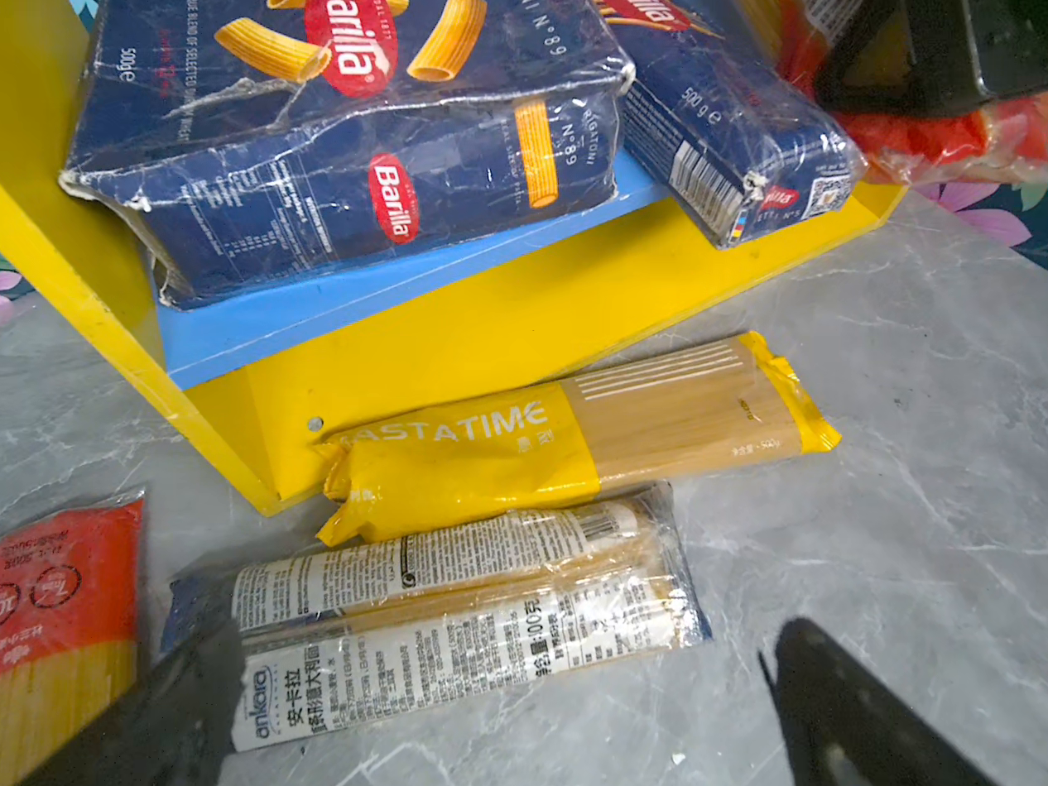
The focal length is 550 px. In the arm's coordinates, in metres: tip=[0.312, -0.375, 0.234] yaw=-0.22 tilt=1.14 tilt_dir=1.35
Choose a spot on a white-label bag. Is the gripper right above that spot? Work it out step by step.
White-label bag: pixel (455, 608)
Where the gripper would land: (506, 756)
Gap right in the image ≈ -0.025 m
Gap up in the image ≈ 0.053 m
Image right, in the arm's axes = (cos(yaw), sin(yaw)) = (cos(-0.22), sin(-0.22)) = (0.976, -0.218)
Image up, in the arm's axes = (-sin(yaw), cos(yaw)) = (0.218, 0.976)
Move = gap right × image right + gap up × image up = -0.025 × (0.976, -0.218) + 0.053 × (0.218, 0.976) = (-0.013, 0.057) m
Target = tip + move = (0.312, -0.375) + (-0.013, 0.057) = (0.299, -0.318) m
Distance to move = √((-0.013)² + 0.057²) = 0.058 m
Lined up (within 0.02 m)? 0.058 ≥ 0.02, so no
